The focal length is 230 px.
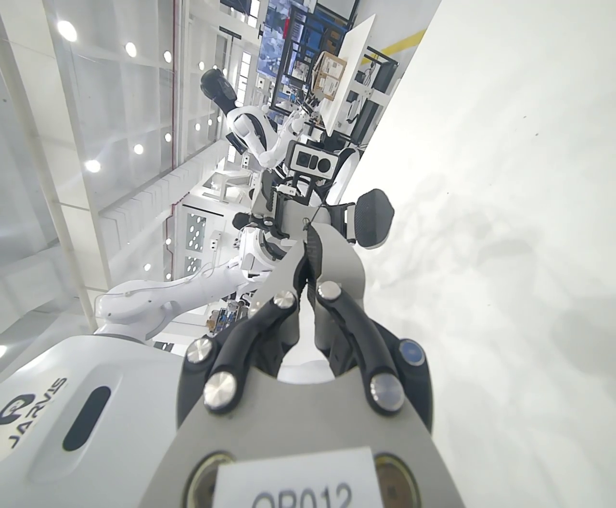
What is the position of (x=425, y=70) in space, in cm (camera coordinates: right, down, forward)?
(20.3, -30.5, 39.1)

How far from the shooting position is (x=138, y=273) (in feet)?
16.72

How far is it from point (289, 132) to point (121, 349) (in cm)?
140.0

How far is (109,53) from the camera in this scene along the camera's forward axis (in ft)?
10.67

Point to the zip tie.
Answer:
[316,214]

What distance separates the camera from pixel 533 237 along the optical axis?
0.18 m

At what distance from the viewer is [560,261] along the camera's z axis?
0.16 meters

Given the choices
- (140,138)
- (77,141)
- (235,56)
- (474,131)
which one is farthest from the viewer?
(235,56)

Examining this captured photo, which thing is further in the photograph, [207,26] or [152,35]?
[207,26]

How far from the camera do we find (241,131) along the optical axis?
4.748 ft

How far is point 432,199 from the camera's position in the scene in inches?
11.60

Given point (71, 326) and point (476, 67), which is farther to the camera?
point (71, 326)

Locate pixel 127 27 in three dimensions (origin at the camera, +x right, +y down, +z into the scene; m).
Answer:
(-2.942, -3.372, 3.372)

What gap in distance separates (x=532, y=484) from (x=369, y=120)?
7.335 ft

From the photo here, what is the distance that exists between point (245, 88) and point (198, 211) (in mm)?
3095

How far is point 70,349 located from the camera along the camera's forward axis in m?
0.34

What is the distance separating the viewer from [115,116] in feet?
12.04

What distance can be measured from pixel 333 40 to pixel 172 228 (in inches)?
199.72
